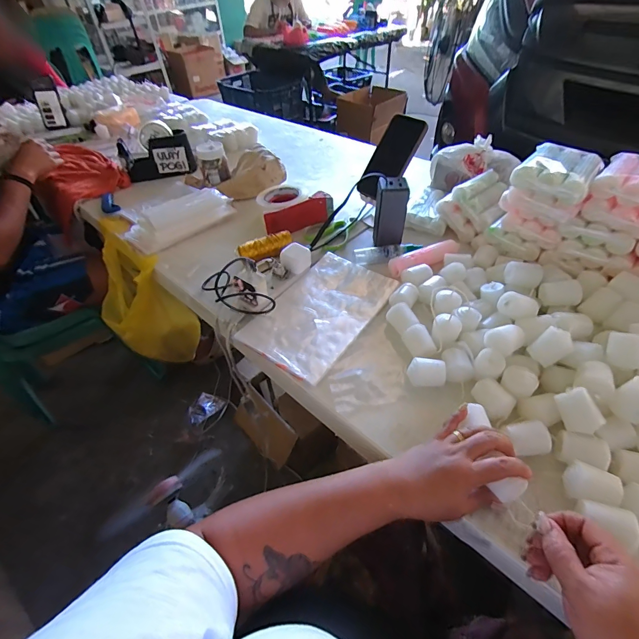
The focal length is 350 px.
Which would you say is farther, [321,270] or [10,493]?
[10,493]

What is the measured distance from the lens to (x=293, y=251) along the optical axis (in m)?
0.63

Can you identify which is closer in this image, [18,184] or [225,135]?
[18,184]

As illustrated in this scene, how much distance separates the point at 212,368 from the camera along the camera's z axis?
141.6cm

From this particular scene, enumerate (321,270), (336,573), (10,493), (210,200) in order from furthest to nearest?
(10,493), (210,200), (321,270), (336,573)

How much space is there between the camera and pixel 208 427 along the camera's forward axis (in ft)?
4.08

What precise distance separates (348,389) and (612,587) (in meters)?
0.30

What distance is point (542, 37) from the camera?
1005 millimetres

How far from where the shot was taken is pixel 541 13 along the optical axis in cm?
102.4

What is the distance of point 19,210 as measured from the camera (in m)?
0.89

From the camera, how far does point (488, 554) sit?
346 mm

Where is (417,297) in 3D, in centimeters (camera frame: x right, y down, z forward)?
(16.4, -3.6, 58.7)

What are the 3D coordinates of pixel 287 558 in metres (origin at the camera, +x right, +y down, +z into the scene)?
(-0.030, 0.225, 0.332)

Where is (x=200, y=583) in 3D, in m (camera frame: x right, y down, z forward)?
(-0.093, 0.207, 0.276)

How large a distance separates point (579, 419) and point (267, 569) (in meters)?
0.37

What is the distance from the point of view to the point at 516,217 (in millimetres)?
615

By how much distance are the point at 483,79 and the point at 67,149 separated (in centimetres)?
147.2

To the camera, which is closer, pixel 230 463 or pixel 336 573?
pixel 336 573

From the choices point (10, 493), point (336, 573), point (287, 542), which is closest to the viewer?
point (287, 542)

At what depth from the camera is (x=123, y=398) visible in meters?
1.36

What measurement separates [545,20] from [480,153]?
584 millimetres

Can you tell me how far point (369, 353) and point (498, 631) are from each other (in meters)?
0.44

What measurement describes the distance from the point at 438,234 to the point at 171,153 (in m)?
0.78
